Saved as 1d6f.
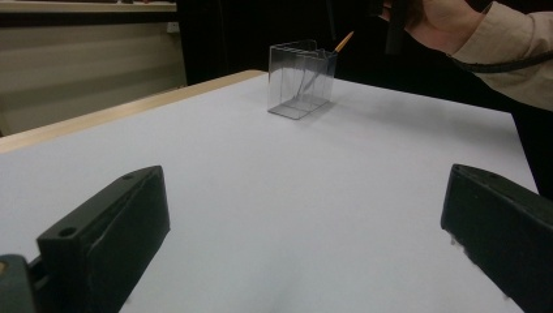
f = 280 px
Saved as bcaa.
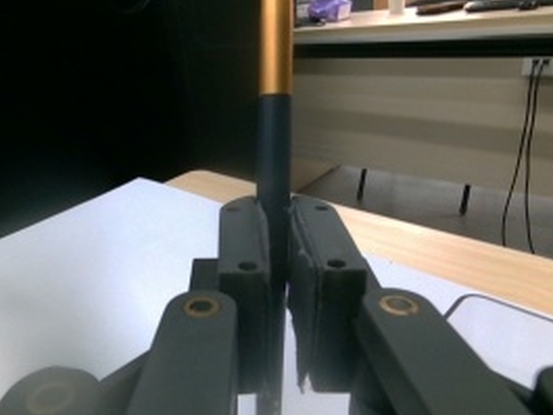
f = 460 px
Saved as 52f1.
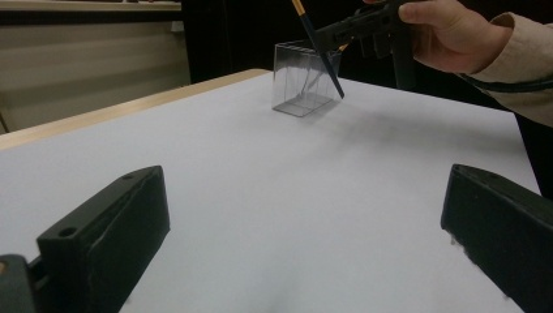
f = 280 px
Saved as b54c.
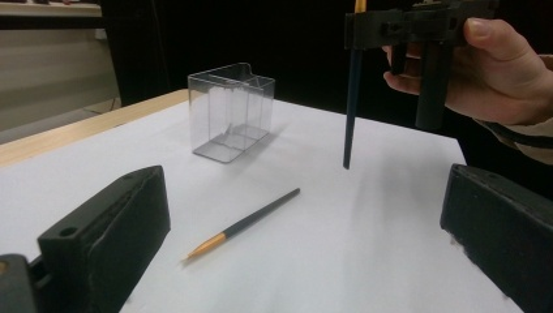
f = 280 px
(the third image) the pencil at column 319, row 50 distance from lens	31.1cm
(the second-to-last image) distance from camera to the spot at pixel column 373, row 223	24.4cm
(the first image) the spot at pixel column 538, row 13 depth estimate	37.0cm
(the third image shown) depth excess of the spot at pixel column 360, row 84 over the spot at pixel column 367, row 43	28.2cm
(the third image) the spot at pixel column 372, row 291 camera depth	18.7cm
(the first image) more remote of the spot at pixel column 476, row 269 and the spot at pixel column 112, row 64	the spot at pixel column 112, row 64
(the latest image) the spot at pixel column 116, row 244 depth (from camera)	6.4cm
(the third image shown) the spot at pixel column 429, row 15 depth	29.5cm
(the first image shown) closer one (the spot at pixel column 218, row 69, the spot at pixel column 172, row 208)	the spot at pixel column 172, row 208
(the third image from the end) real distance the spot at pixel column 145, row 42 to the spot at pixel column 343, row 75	71.9cm
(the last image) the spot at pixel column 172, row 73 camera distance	138.4cm
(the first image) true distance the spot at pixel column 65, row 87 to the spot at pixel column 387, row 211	154.6cm
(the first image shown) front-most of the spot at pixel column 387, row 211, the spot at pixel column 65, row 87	the spot at pixel column 387, row 211
